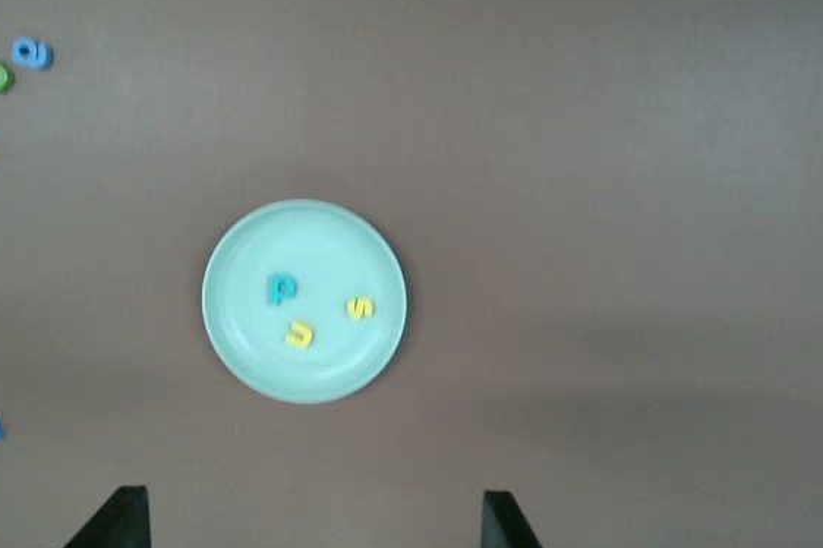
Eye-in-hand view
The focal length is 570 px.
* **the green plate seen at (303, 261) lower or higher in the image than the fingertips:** higher
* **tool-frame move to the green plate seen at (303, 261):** left: 0.039 metres, up: 0.048 metres, forward: 0.405 metres
